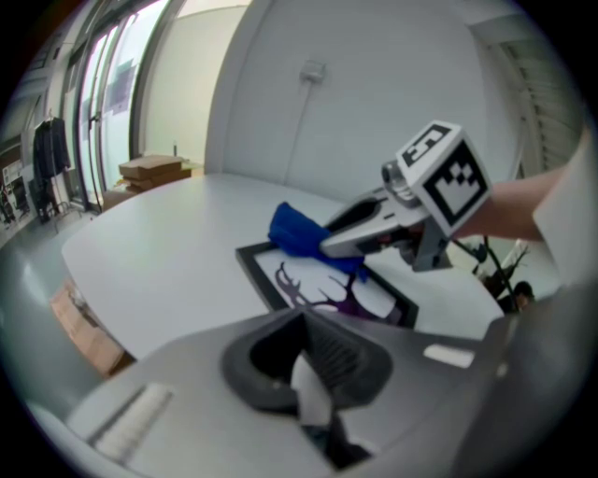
Q: Which is more close to camera, the surface at (303, 128) or the deer silhouette at (348, 306)?
A: deer silhouette at (348, 306)
Q: What depth would a depth sensor at the camera report for the surface at (206, 269) in centimeters?
A: 13.9
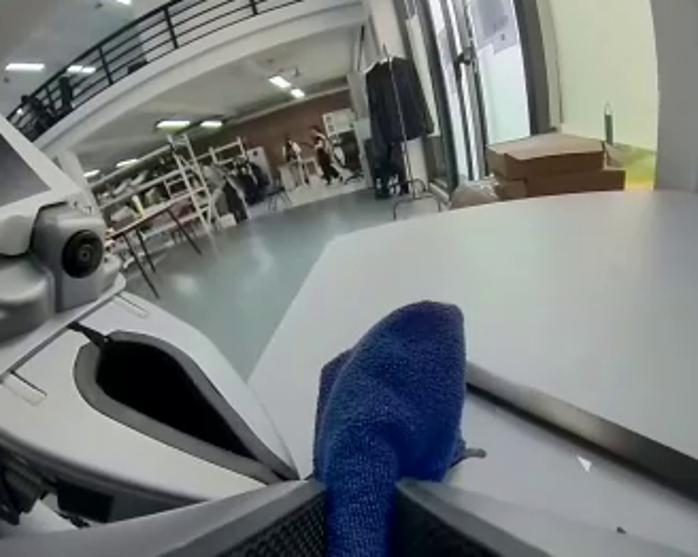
Q: Which is more close to camera, the surface at (379, 83) or the blue cloth at (375, 415)?
A: blue cloth at (375, 415)
Q: What depth would a depth sensor at the camera report for the surface at (254, 107) in centimeters?
A: 479.4
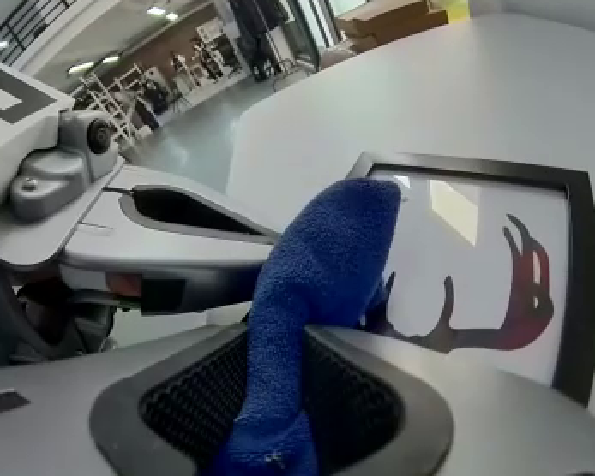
Q: Which is more close to camera, the blue cloth at (318, 271) or the surface at (290, 67)?
A: blue cloth at (318, 271)
Q: What depth would a depth sensor at the camera report for the surface at (91, 350) in centimeters?
A: 11.3
